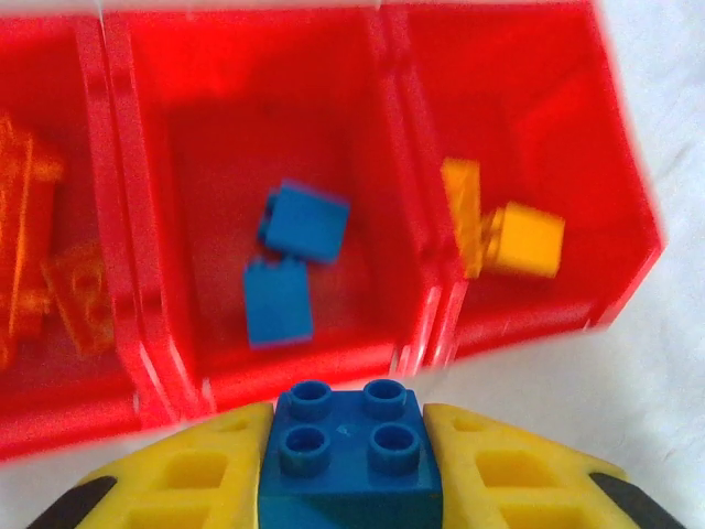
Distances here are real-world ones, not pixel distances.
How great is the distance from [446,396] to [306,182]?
15.4 centimetres

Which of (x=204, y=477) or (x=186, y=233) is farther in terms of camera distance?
(x=186, y=233)

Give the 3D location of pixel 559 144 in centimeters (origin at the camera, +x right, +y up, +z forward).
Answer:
(12.8, 7.3, 25.7)

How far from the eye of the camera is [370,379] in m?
0.221

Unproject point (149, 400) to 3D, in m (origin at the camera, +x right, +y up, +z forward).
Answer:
(-0.083, -0.057, 0.182)

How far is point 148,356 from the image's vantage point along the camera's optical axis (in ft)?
0.535

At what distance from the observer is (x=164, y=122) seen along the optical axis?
0.226m

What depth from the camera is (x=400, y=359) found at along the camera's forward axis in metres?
0.215

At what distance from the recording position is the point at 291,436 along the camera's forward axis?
7.6cm

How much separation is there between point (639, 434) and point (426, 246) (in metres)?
0.223

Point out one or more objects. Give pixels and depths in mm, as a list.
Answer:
- containers [410, 351]: 211 mm
- blue four-stud brick [347, 431]: 81 mm

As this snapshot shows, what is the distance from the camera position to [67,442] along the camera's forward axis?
190 millimetres

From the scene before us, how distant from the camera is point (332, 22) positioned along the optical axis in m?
0.196

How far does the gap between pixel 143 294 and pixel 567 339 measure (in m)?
0.256

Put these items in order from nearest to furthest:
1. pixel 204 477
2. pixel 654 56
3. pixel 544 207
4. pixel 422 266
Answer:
pixel 204 477, pixel 422 266, pixel 544 207, pixel 654 56

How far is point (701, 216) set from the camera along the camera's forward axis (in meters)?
0.319

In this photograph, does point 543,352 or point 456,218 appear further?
point 543,352

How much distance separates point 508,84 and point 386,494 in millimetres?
265
